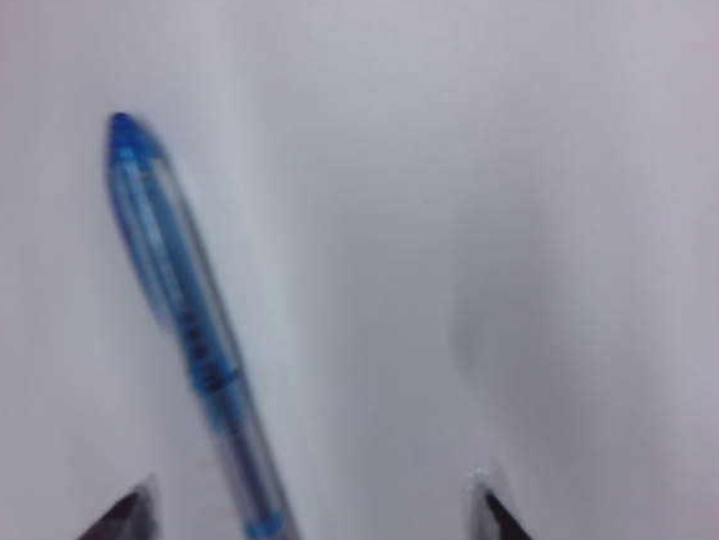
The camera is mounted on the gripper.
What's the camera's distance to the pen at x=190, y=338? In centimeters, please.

13.9 centimeters or so.

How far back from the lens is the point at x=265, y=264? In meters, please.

Maybe 0.144 meters.

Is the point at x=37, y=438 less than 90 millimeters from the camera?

No.

